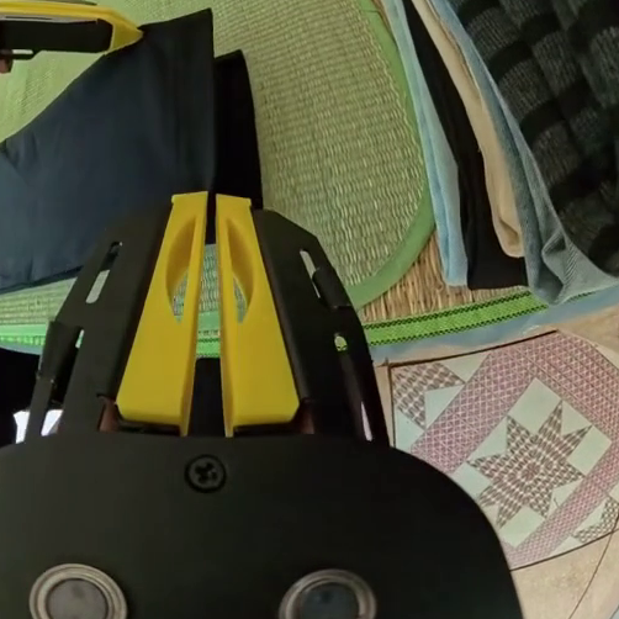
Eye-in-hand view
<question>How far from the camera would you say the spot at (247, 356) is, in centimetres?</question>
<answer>7.5</answer>
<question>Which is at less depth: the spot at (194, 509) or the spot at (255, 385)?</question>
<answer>spot at (194, 509)</answer>
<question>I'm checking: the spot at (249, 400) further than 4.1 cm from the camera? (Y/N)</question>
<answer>Y.</answer>
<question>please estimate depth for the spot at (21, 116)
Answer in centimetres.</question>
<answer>28.3</answer>
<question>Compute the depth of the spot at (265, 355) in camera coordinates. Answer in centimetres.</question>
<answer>7.6</answer>
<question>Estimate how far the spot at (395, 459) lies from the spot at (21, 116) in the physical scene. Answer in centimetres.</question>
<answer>50.6</answer>
